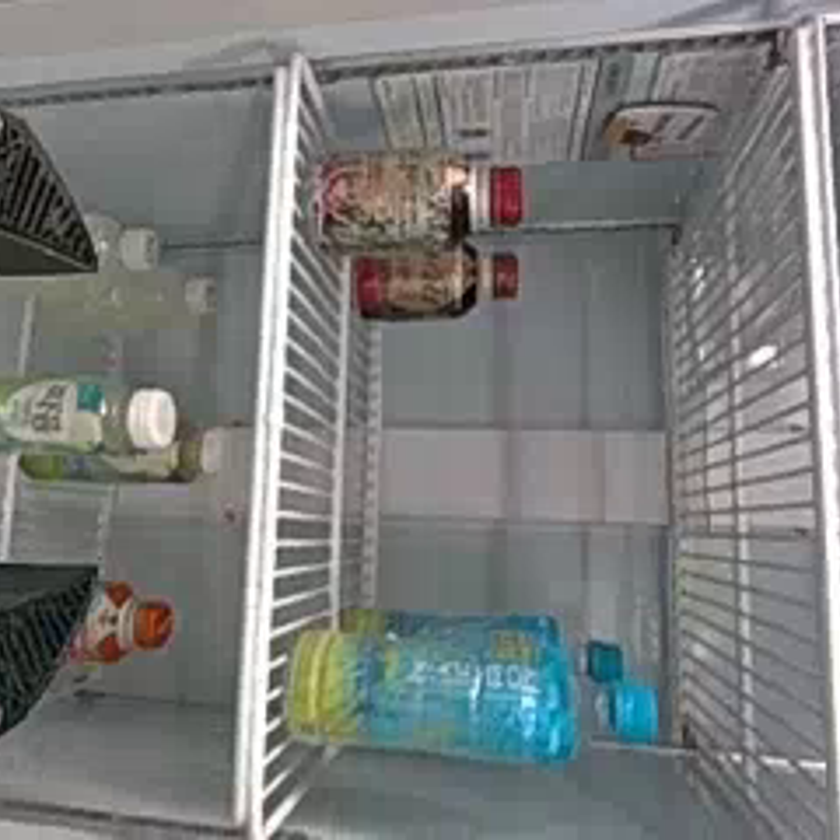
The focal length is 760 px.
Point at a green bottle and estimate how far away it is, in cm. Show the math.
Location: (75, 414)
Opposite edges: (42, 379), (42, 449)
Apparent size = 449 - 379 = 70 px
Physical size: about 4.7 cm
Distance from the camera = focal length * physical size / apparent size = 760 * 4.7 / 70 = 51.0 cm
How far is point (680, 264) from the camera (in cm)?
68.7
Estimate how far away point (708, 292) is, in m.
0.587
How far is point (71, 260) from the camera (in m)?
0.163
